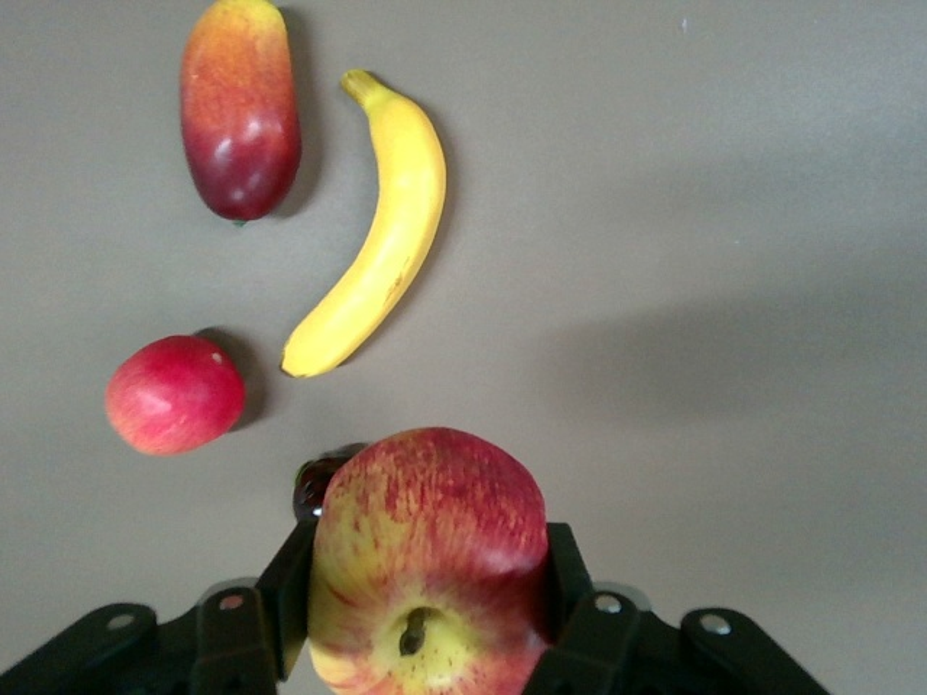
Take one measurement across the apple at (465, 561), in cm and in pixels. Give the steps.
Actual size: about 5.6 cm
Endpoints: (313, 561), (548, 561)
Apparent size = 548 - 313 = 235 px
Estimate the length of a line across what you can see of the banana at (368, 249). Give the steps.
Actual size: about 15.9 cm
Endpoints: (346, 357), (402, 94)
Apparent size = sqrt((402 - 346)^2 + (357 - 94)^2) = 269 px
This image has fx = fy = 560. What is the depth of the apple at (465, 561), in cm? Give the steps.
Distance = focal length * actual size / apparent size = 560 * 5.6 / 235 = 13.3 cm
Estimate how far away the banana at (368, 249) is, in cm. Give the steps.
Distance = focal length * actual size / apparent size = 560 * 15.9 / 269 = 33.1 cm
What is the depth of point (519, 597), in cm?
12.9
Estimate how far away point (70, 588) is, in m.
0.46
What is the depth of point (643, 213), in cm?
33.2
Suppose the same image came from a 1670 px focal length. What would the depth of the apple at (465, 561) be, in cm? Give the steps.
Distance = focal length * actual size / apparent size = 1670 * 5.6 / 235 = 39.8 cm
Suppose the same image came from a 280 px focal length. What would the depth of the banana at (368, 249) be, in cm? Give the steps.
Distance = focal length * actual size / apparent size = 280 * 15.9 / 269 = 16.6 cm
